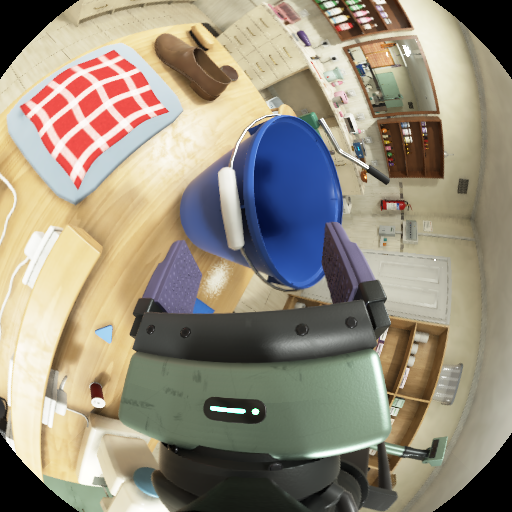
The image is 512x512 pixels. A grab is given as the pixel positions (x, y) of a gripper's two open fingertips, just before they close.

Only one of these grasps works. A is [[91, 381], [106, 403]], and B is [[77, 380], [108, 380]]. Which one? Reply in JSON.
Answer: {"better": "A", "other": "misses"}

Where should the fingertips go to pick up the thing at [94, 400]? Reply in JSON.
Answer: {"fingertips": [[86, 393], [107, 394]]}

